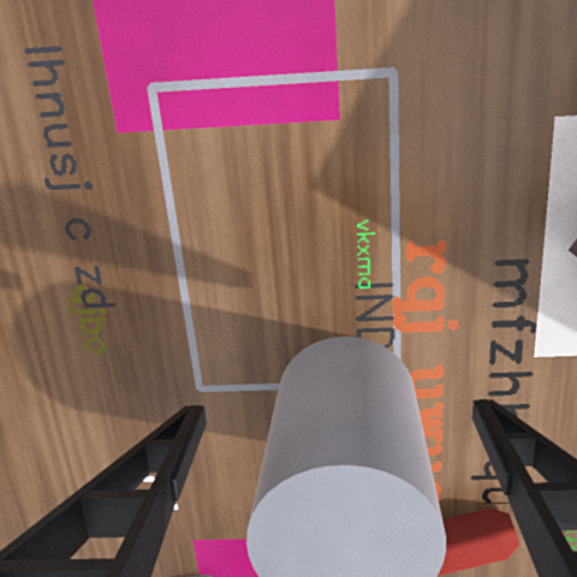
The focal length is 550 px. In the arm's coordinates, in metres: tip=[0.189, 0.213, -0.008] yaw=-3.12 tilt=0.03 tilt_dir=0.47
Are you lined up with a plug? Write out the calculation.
Plug: pixel (477, 540)
Going straight down, the gripper lands at: (340, 324)
Offset right in the picture ≈ 0.046 m
Offset up in the picture ≈ -0.078 m
Picture right, in the arm's axes = (cos(yaw), sin(yaw)) = (cos(-3.12), sin(-3.12)) = (-1.000, -0.022)
Picture up, in the arm's axes = (-sin(yaw), cos(yaw)) = (0.022, -1.000)
Move = offset right × picture right + offset up × picture up = 0.046 × (-1.000, -0.022) + (-0.078) × (0.022, -1.000) = (-0.048, 0.077) m
New position = tip + move = (0.189, 0.213) + (-0.048, 0.077) = (0.141, 0.290) m
Distance to move = √((-0.048)² + 0.077²) = 0.091 m
Lined up (within 0.02 m)? 0.091 ≥ 0.02, so no
